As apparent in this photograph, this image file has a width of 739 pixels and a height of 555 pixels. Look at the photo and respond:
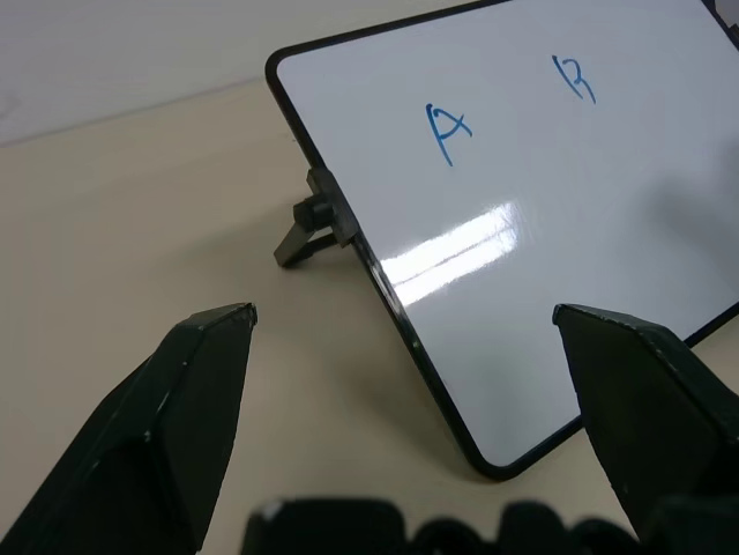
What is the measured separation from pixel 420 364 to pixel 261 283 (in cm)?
13.0

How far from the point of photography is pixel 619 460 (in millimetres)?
78

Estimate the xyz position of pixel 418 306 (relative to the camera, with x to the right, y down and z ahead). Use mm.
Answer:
(20, 11, 185)

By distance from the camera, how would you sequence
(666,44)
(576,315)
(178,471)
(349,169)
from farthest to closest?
(666,44)
(349,169)
(576,315)
(178,471)

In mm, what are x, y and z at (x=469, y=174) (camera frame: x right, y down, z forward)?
(45, -48, 205)

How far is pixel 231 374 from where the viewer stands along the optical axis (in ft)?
0.285

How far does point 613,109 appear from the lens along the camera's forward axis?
23.7 centimetres

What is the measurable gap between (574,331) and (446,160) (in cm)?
12.5

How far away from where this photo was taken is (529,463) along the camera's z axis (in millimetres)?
179

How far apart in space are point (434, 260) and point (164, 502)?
14.6cm

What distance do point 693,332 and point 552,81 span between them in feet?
0.467

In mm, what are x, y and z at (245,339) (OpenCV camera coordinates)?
(-27, 13, 100)

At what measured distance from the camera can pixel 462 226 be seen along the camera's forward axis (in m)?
0.198

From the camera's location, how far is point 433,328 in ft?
0.605

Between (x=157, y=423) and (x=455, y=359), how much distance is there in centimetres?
14.0

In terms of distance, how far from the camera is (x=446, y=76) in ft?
0.701

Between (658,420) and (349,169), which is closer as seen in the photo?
(658,420)

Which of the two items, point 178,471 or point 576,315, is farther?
point 576,315

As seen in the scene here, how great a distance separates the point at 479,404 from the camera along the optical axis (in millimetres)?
181

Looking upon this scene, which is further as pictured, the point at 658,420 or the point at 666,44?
the point at 666,44

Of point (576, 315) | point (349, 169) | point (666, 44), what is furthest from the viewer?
point (666, 44)

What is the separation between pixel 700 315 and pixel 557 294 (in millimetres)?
82

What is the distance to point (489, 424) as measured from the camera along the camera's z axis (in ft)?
0.590
